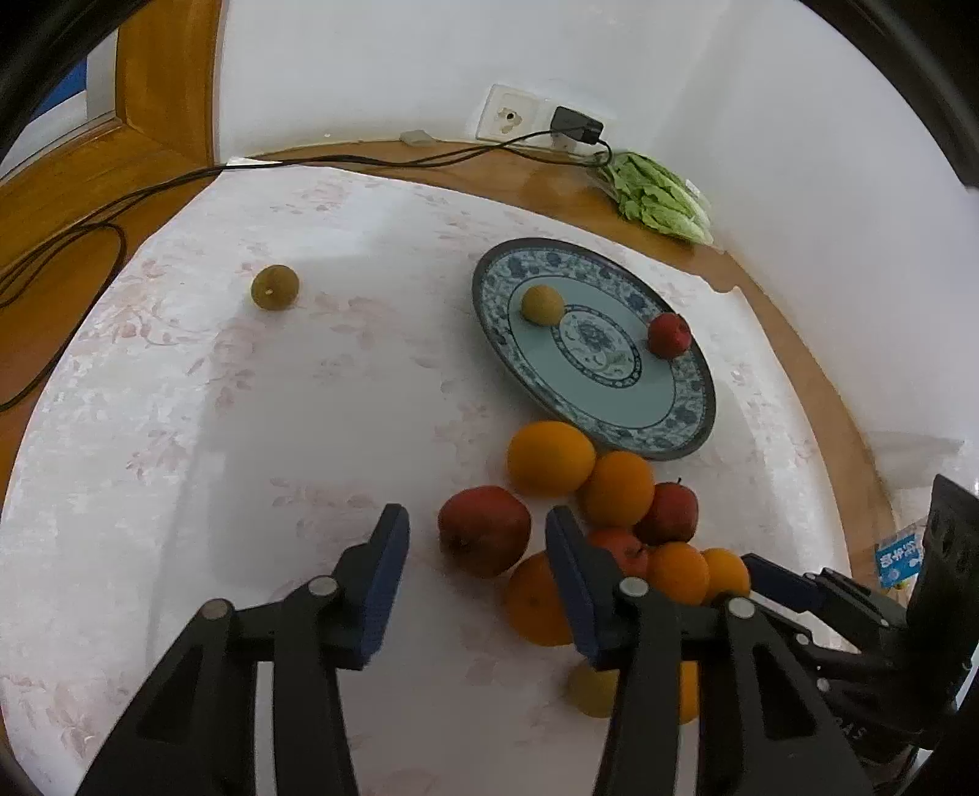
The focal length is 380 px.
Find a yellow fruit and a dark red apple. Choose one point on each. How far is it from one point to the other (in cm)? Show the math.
Yellow fruit: pixel (549, 457), depth ≈ 14.1 cm
Dark red apple: pixel (484, 526), depth ≈ 11.6 cm
Offset in the image plane ≈ 3.2 cm
Depth offset = 14.1 - 11.6 = 2.5 cm
Total distance = √(offset in the image plane² + depth offset²) = √(3.2² + 2.5²) = 4.1 cm
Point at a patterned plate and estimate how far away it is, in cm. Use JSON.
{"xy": [589, 368], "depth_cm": 20.7}
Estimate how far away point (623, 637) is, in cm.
6.4
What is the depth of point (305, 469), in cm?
13.5
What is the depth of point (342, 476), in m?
0.139
